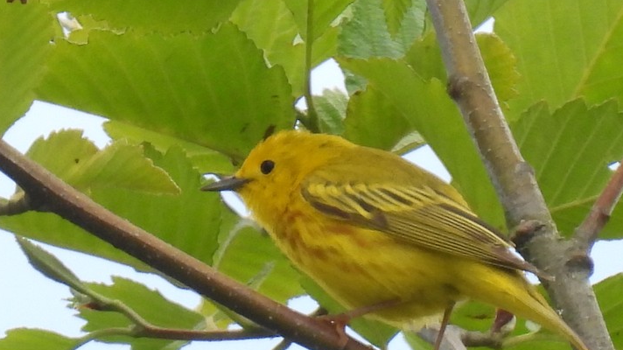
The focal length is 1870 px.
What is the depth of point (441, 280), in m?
0.639
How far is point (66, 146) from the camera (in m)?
0.449
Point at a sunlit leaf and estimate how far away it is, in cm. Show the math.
Pixel: (174, 87)
Endpoints: (51, 67), (292, 103)
Apparent span = √((292 − 51)² + (103 − 67)²) = 244 px
Physical span ≈ 7.0 cm
Distance = focal length × physical span / apparent span = 1870 × 7.0 / 244 = 53.6 cm
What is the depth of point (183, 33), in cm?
53.3
